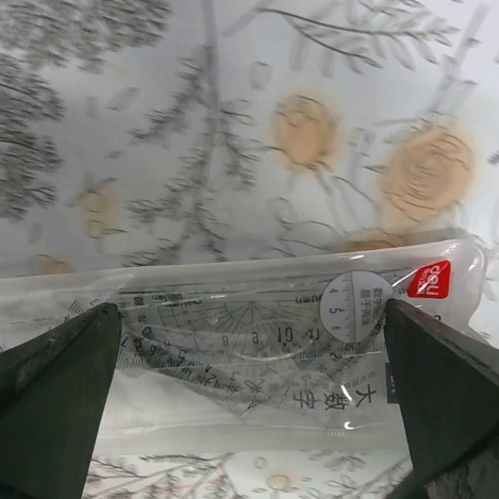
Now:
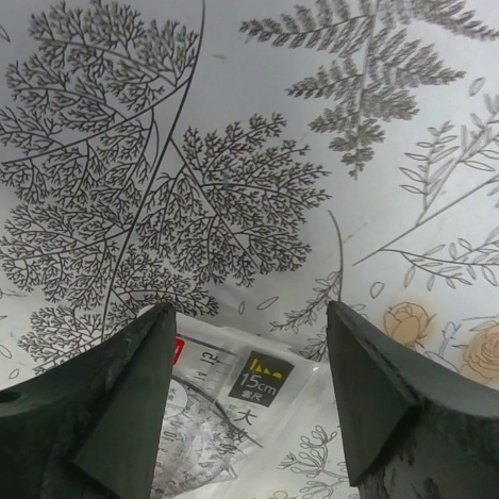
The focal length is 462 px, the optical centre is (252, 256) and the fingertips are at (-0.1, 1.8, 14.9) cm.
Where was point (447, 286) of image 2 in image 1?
[348, 69]
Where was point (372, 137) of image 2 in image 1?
out of view
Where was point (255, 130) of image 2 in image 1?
out of view
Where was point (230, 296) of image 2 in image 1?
[74, 88]
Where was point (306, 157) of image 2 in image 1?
out of view
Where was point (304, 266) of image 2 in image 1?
[164, 37]
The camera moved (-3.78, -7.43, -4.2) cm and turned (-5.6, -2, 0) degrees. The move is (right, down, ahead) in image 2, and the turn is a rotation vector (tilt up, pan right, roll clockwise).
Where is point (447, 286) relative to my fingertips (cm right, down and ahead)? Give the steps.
Same point in image 1: (348, 69)
Lens distortion: small
With the camera's turn undone = (348, 69) rotated by (5.6, 2, 0) degrees = (370, 12)
Shift in y = 12 - 286 = -274 px
Pixels from centre = 12 - 256 = -244 px
Depth = (focal length * move down - pixels from centre * move ahead) / shift = (462 * (-7.43) - (-244) * (-4.2)) / (-274) = (-3432.66 - 1024.8) / (-274) = -4457.46 / (-274) = 16.3 cm
Right of the camera = (x - centre x) * depth / focal length = (447 - 252) * 16.3 / 462 = 6.9 cm
Down from the camera = (y - centre y) * depth / focal length = (286 - 256) * 16.3 / 462 = 1.1 cm
From the fingertips = (right, down, depth) - fingertips = (6.9, 1.1, 16.3) - (-0.1, 1.8, 14.9) = (7.0, -0.7, 1.4) cm
Between the fingers? no
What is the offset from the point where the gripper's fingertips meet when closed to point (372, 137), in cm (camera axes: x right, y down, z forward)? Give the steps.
Same point in image 1: out of view, so can't triangulate
Depth by eye: about 13.7 cm
Right of the camera = (x - centre x) * depth / focal length = (372 - 252) * 13.7 / 462 = 3.6 cm
Down from the camera = (y - centre y) * depth / focal length = (137 - 256) * 13.7 / 462 = -3.5 cm
From the fingertips = (right, down, depth) - fingertips = (3.6, -3.5, 13.7) - (-0.1, 1.8, 14.9) = (3.7, -5.3, -1.2) cm
Between the fingers? no
